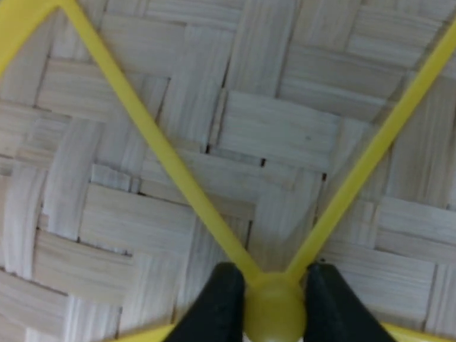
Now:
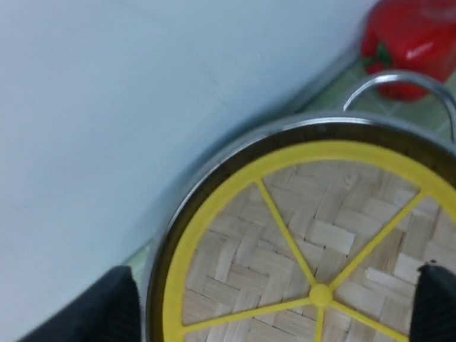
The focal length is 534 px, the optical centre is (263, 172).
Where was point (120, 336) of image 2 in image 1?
on the gripper
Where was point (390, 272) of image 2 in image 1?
[440, 200]
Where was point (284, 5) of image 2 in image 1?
out of view
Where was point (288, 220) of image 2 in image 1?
[162, 98]
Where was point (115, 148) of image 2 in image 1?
out of view
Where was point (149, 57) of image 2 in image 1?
out of view
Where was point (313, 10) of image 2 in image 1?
out of view
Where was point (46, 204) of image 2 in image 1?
out of view
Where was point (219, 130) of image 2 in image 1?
out of view
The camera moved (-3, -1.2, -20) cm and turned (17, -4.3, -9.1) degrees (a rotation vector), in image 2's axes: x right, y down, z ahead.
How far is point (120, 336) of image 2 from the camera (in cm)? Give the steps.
In image 1: it moves with the camera, so can't triangulate
Depth: about 10.4 cm
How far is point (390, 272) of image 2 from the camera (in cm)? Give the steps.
In image 1: (440, 200)
Lens distortion: small
With the camera's turn undone = (440, 200) rotated by (-17, 4.3, 9.1) degrees = (480, 404)
Shift in y = 404 - 272 = 132 px
Pixels from centre = 404 - 172 = 232 px
Depth = (focal length * move down - pixels from centre * move ahead) / shift = (534 * (-1.2) - 232 * (-20)) / 132 = (-640.8 - (-4640)) / 132 = 3999.2 / 132 = 30.3 cm
